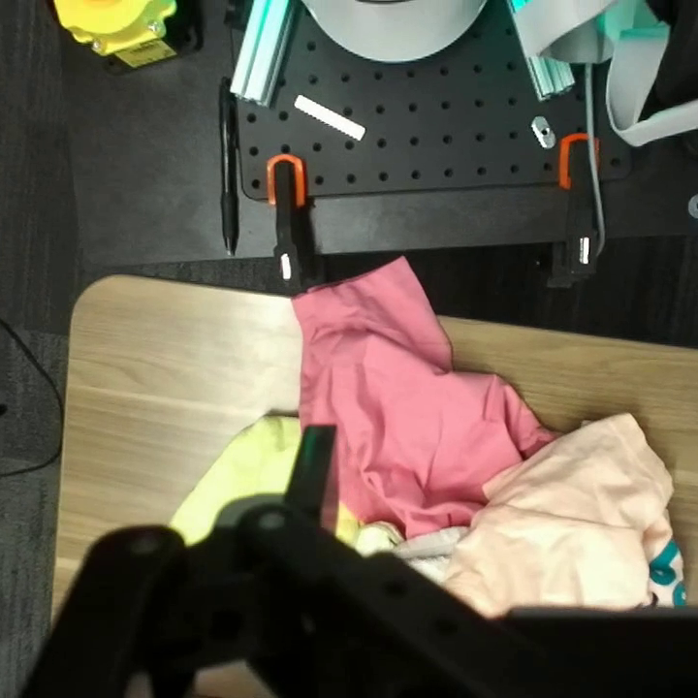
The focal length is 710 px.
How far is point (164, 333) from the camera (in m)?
0.647
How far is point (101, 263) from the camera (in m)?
0.602
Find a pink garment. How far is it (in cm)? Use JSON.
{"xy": [438, 428], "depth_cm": 60.8}
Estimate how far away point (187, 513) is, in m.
0.653
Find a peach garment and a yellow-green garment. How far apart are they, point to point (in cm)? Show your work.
Peach garment: at (568, 539), depth ≈ 55.4 cm
Yellow-green garment: at (253, 466), depth ≈ 63.4 cm
Gap across the image ≈ 26.6 cm
Depth gap = 63.4 - 55.4 = 8.0 cm
Total distance = √(gap across the image² + depth gap²) = √(26.6² + 8.0²) = 27.8 cm
